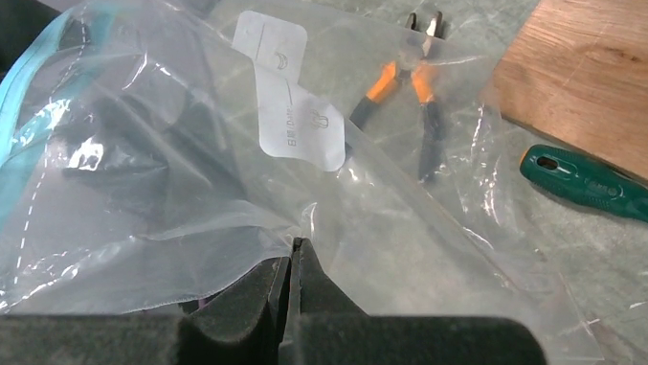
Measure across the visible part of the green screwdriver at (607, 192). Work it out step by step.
Physical size ≈ 2.3 cm
Opposite edges: (600, 210), (615, 172)
Apparent size = √((615 − 600)² + (210 − 172)²) = 41 px
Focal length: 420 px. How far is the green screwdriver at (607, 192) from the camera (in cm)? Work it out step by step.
Depth = focal length × physical size ÷ apparent size = 420 × 2.3 ÷ 41 = 23.6 cm
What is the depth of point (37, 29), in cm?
22.7
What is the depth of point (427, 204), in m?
0.31
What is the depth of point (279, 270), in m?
0.11
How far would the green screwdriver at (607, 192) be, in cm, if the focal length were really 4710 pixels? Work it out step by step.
Depth = focal length × physical size ÷ apparent size = 4710 × 2.3 ÷ 41 = 264.2 cm
